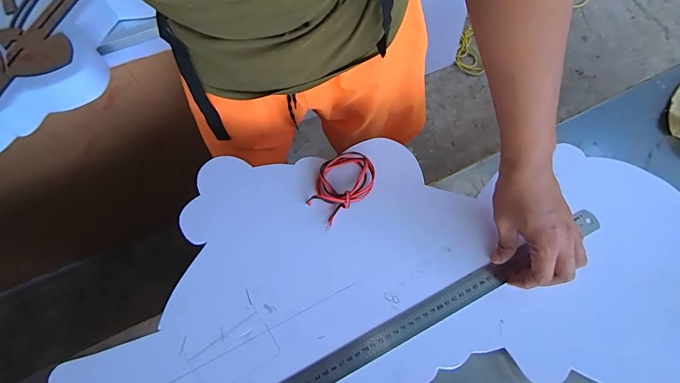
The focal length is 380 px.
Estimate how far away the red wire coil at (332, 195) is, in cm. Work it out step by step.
Edge pixels: (309, 205), (365, 155)
True size ≈ 10.0 cm
Size in pixels = √((365 - 309)² + (205 - 155)²) = 75 px
Distance = focal length × true size / size in pixels = 380 × 10.0 / 75 = 50.7 cm
